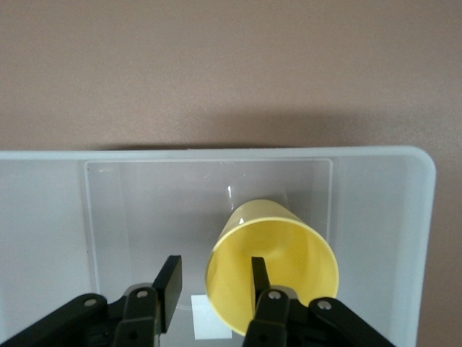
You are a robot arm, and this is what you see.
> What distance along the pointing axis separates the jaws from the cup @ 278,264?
approx. 7 cm
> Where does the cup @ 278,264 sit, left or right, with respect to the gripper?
right
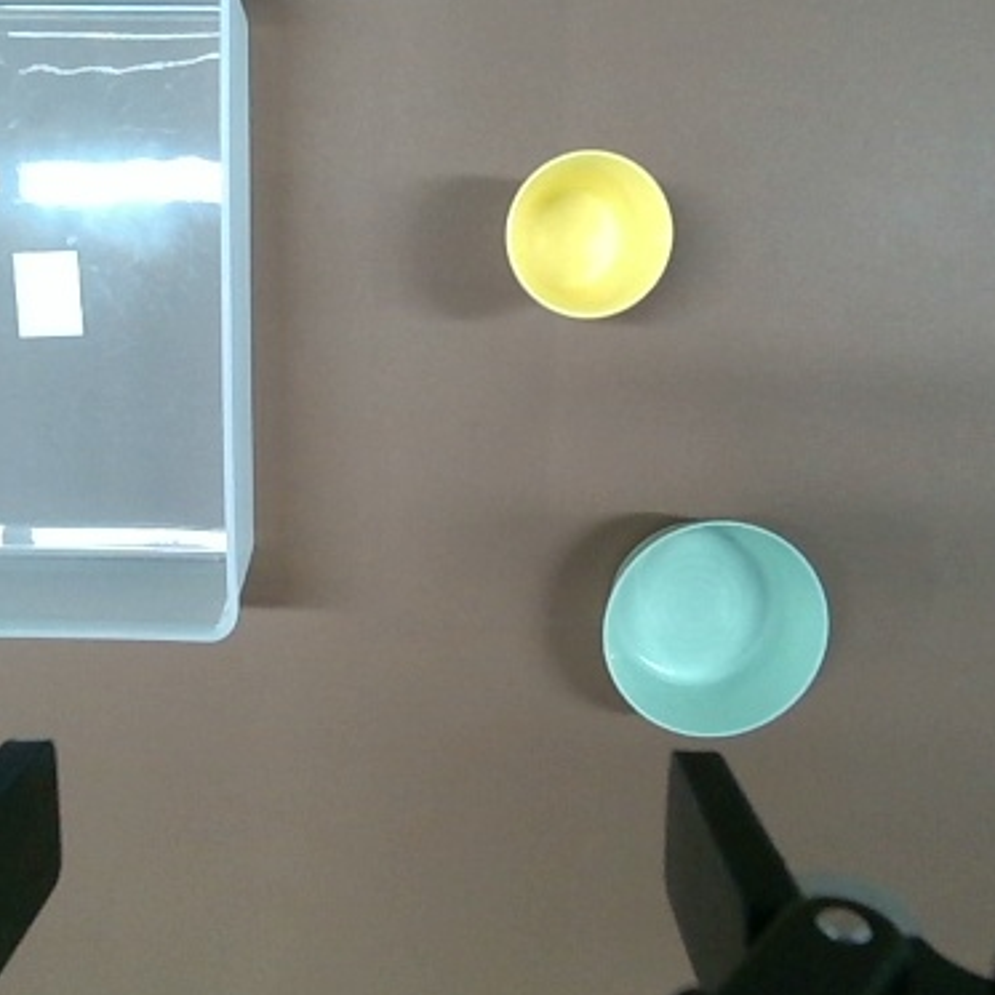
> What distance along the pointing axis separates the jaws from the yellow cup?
approx. 40 cm
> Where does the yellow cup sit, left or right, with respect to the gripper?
right
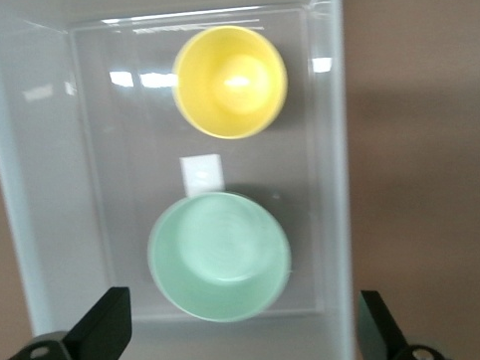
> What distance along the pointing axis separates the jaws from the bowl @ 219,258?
approx. 22 cm
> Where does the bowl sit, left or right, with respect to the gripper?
left
